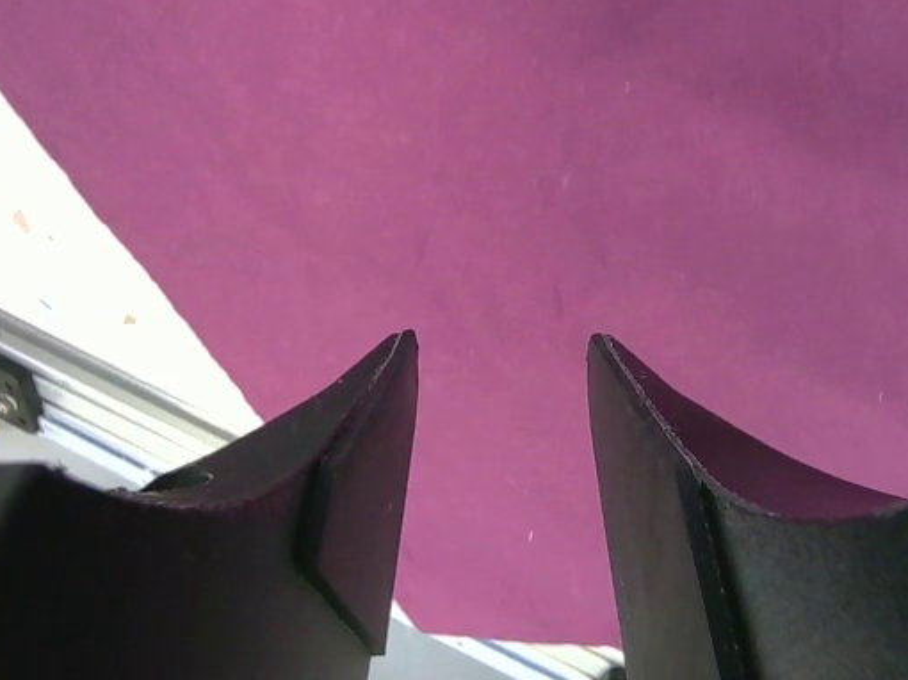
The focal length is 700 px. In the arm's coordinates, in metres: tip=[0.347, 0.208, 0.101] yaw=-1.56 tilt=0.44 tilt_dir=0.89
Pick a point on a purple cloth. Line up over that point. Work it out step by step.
Purple cloth: at (704, 93)
Going straight down, the gripper lands at: (601, 168)
Gap right in the image ≈ 0.027 m
Gap up in the image ≈ 0.029 m
Image right, in the arm's axes = (cos(yaw), sin(yaw)) = (cos(-1.56), sin(-1.56)) = (0.011, -1.000)
Image up, in the arm's axes = (-sin(yaw), cos(yaw)) = (1.000, 0.011)
Move = gap right × image right + gap up × image up = 0.027 × (0.011, -1.000) + 0.029 × (1.000, 0.011) = (0.029, -0.027) m
Target = tip + move = (0.347, 0.208) + (0.029, -0.027) = (0.376, 0.181) m
Length of the move = √(0.029² + (-0.027)²) = 0.040 m
Already lined up (within 0.02 m)? 0.040 ≥ 0.02, so no
